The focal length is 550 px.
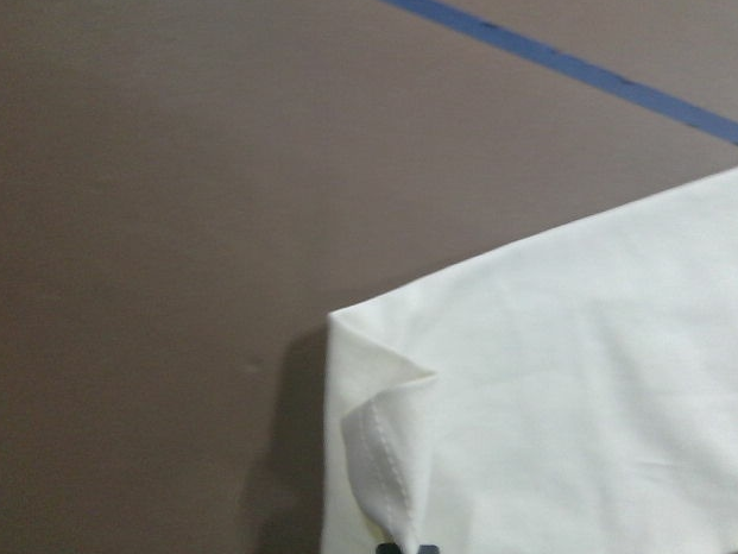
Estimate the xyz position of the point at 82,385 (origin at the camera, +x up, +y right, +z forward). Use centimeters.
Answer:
(-3.8, -9.9, 19.0)

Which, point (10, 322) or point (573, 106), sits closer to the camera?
point (10, 322)

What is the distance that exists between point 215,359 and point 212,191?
6.3cm

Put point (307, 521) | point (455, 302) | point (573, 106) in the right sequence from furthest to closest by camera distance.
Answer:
1. point (573, 106)
2. point (455, 302)
3. point (307, 521)

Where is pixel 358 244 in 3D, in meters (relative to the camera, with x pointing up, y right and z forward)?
(0.012, -0.004, 0.210)

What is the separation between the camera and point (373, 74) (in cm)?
22.5

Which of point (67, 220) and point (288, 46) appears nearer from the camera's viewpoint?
point (67, 220)

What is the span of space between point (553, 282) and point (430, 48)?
0.11 meters

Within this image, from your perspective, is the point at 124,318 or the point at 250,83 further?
the point at 250,83

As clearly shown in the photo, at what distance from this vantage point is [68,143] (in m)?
0.21

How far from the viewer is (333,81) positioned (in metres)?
0.22

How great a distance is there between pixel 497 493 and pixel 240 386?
3.89 inches

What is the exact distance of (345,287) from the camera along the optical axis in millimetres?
206

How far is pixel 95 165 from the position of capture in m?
0.21

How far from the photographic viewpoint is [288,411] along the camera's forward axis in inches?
7.64

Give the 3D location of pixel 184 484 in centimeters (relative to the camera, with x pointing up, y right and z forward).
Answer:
(-7.0, -6.2, 18.6)

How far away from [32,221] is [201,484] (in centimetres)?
11.3

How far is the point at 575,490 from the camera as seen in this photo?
0.648 ft

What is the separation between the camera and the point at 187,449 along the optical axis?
0.619 ft

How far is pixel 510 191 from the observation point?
219mm

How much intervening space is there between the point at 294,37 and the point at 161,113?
0.202 feet

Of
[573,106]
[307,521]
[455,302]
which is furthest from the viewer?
[573,106]

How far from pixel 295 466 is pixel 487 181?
130 millimetres
